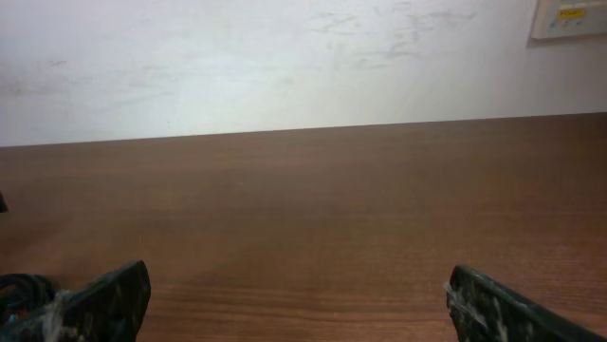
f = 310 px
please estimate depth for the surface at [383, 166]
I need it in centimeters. 47.5 centimeters, roughly.
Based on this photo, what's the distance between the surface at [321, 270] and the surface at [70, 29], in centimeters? About 63.6 centimeters.
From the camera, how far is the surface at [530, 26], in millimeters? 504 millimeters, roughly.
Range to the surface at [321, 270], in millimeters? Roughly 312 millimeters from the viewpoint.
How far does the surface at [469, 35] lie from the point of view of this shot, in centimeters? 51.9 centimeters or so.
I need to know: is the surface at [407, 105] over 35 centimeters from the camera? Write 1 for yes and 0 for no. 1
